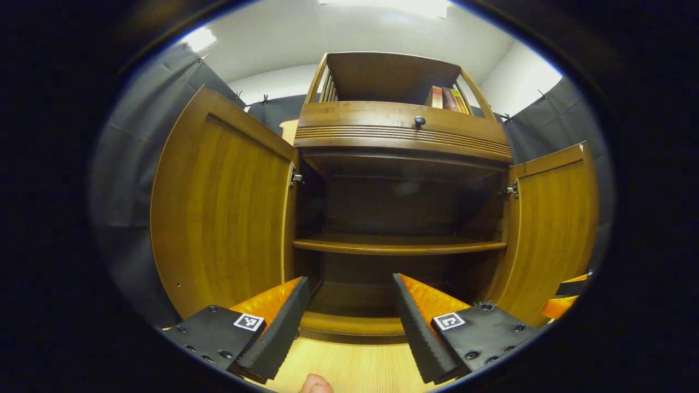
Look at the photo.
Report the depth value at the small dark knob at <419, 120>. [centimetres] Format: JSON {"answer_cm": 34.5}
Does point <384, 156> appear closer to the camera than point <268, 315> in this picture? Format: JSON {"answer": false}
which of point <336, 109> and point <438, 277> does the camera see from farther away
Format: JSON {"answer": "point <438, 277>"}
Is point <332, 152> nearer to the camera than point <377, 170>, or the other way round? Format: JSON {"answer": "point <332, 152>"}
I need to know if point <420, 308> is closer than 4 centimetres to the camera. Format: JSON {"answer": false}
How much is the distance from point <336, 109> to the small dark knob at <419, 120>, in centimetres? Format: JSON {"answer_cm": 21.3}
